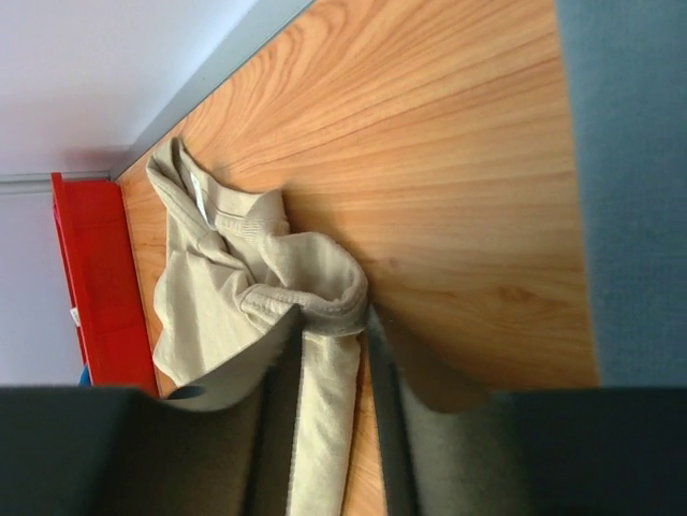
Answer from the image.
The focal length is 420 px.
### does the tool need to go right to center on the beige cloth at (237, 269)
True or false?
false

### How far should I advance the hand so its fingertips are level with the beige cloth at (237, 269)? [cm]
6.1 cm ahead.

